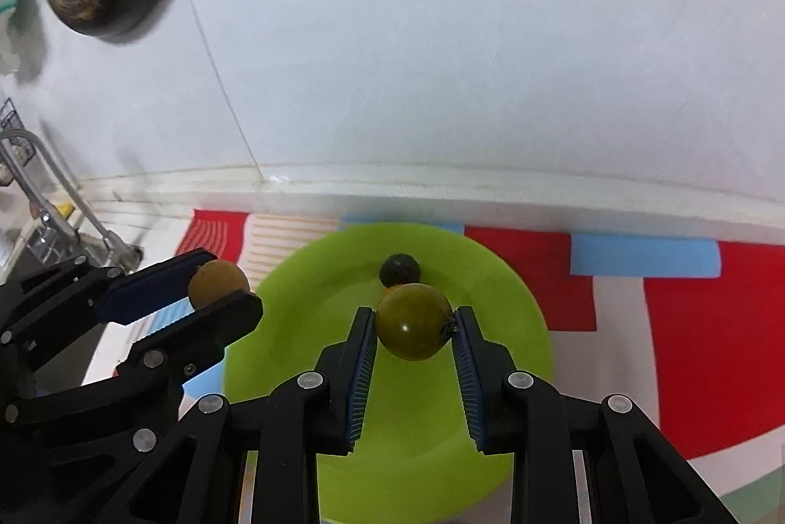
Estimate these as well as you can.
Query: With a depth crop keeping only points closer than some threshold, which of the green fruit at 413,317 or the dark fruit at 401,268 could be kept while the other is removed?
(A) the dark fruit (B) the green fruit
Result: B
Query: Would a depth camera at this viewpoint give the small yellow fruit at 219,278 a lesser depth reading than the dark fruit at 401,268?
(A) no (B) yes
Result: B
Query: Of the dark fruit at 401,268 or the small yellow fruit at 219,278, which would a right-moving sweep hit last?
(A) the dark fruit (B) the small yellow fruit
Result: A
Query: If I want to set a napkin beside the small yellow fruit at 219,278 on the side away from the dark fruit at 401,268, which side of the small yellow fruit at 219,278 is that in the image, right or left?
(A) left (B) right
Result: A
